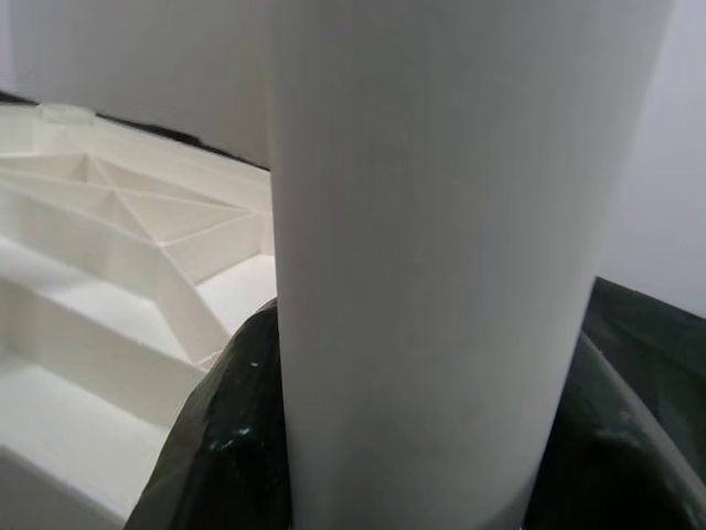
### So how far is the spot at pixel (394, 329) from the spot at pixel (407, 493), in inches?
Roughly 0.9 inches

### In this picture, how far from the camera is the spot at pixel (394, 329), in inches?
Roughly 2.0 inches

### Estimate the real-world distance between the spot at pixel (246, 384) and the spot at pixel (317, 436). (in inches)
Roughly 0.5 inches

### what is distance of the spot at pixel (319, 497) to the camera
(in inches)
Roughly 2.4 inches

